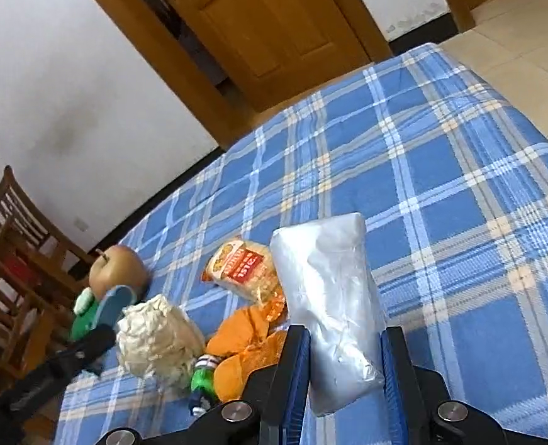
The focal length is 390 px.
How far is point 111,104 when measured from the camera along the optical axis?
1856 mm

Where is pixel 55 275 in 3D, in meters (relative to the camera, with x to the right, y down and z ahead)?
(-1.044, 0.232, 1.619)

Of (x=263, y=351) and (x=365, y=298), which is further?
(x=263, y=351)

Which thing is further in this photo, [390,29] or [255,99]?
[255,99]

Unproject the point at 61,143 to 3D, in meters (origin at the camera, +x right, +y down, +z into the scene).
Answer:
(-1.242, -0.452, 1.978)

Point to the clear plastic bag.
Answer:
[332,293]

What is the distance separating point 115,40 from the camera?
64.56 inches

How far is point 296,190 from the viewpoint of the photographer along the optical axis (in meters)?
0.347

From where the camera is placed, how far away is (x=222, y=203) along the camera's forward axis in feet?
1.404

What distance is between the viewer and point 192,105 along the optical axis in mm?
1898

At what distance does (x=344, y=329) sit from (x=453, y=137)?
0.206 m

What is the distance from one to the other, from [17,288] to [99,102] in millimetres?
1024

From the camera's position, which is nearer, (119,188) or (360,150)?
(360,150)

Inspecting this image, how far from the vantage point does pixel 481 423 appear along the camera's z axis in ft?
0.206

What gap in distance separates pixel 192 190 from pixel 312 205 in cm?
24.5

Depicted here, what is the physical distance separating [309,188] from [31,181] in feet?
7.852

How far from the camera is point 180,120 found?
1.934 meters

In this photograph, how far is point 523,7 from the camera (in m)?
1.412
